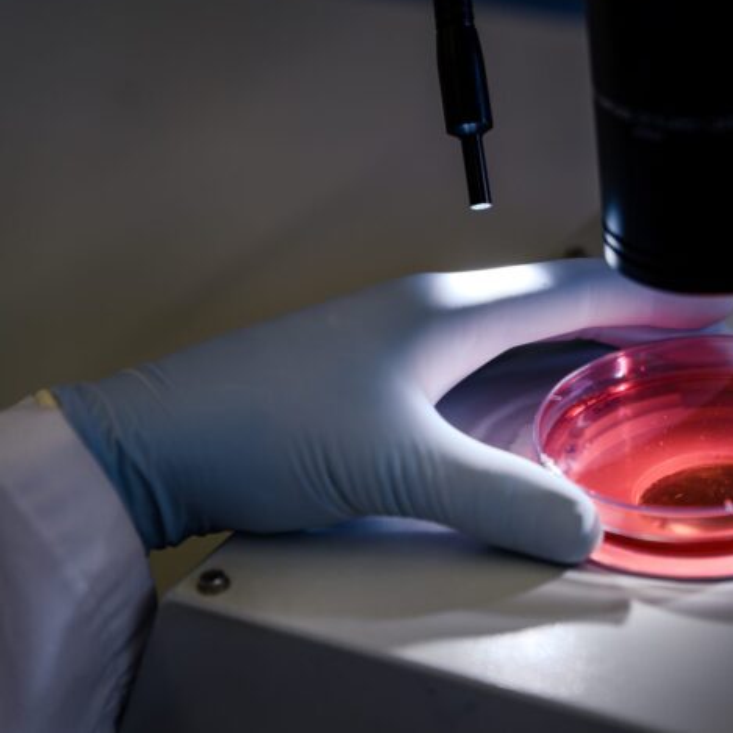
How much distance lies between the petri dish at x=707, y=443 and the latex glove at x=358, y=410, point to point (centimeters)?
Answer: 9.8 centimeters.
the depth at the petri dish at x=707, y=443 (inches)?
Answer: 26.4 inches.
